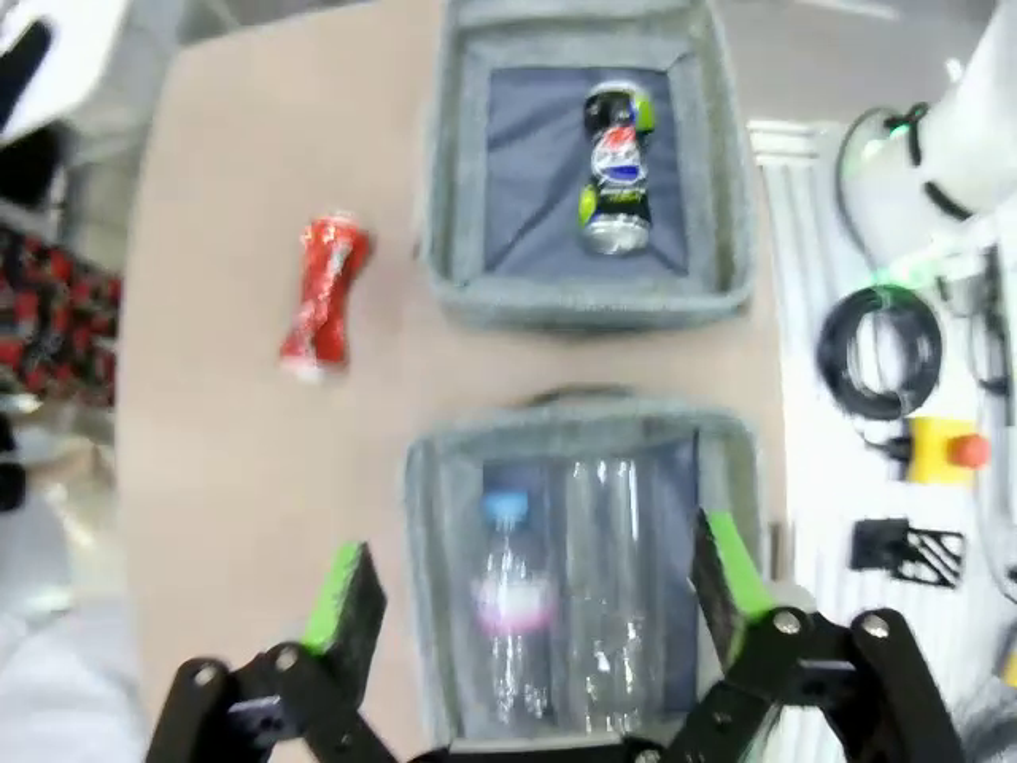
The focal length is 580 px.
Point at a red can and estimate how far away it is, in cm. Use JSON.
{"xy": [337, 242], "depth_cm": 41.2}
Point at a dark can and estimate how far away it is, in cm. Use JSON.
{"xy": [615, 110], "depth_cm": 39.9}
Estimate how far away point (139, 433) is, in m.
0.46
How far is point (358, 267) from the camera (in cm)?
44.6
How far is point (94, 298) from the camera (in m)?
0.90
